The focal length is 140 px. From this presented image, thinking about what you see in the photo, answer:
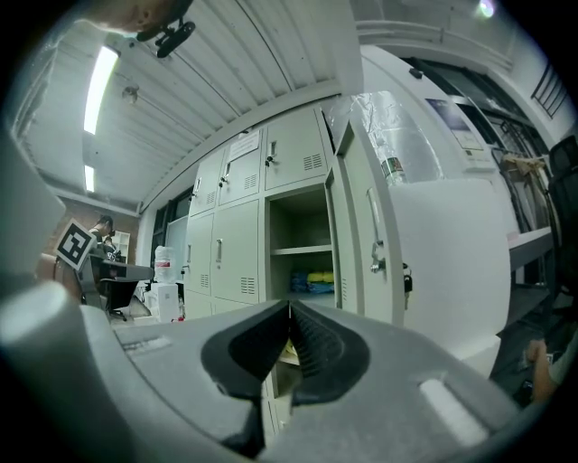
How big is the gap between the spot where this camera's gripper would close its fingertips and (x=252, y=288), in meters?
0.44

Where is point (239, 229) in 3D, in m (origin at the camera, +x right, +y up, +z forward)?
(-0.213, 0.015, 0.567)

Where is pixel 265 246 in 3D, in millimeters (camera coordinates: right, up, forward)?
(-88, -52, 505)

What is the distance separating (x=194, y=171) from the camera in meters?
1.97

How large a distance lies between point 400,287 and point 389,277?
2.0 cm

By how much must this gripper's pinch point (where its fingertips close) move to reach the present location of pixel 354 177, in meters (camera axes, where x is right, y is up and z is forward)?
(0.145, 0.169, 0.155)

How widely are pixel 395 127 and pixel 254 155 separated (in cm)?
68.1

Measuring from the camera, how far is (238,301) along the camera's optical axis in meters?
0.50

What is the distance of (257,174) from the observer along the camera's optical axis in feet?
1.93

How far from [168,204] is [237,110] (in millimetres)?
2853

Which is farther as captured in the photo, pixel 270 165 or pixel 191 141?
pixel 191 141

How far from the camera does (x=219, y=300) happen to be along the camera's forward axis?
1.797 feet

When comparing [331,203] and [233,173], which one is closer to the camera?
[331,203]

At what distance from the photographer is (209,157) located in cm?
83.5

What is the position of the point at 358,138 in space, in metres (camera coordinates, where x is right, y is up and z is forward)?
(0.120, 0.164, 0.196)

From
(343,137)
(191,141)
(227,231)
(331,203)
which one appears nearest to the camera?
(343,137)

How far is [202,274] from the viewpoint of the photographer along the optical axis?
625mm

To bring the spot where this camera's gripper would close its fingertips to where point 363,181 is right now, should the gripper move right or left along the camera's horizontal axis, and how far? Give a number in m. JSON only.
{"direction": "right", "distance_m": 0.144}

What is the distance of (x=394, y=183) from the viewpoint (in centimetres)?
35.0

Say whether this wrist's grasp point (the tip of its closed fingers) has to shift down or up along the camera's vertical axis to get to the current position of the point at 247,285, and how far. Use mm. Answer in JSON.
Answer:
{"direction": "down", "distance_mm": 152}

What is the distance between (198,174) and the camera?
0.85 meters

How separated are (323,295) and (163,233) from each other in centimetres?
381.2

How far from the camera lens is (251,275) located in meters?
0.50

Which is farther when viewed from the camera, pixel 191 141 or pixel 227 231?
pixel 191 141

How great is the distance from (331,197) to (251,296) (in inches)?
18.18

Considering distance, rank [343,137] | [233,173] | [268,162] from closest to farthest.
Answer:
[343,137]
[268,162]
[233,173]

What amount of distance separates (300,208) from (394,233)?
0.53 metres
